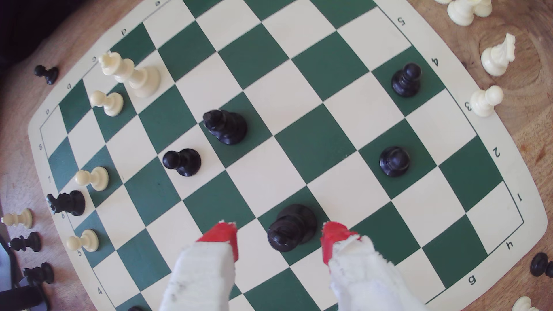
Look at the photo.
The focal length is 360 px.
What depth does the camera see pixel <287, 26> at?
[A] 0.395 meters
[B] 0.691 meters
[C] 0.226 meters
[C] 0.226 meters
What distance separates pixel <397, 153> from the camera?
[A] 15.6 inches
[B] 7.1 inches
[B] 7.1 inches
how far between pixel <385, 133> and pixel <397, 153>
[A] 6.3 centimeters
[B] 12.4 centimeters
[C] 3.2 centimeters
[C] 3.2 centimeters
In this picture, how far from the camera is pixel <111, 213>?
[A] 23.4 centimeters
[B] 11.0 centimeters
[A] 23.4 centimeters
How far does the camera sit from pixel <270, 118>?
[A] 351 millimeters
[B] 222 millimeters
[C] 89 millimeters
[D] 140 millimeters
[B] 222 millimeters
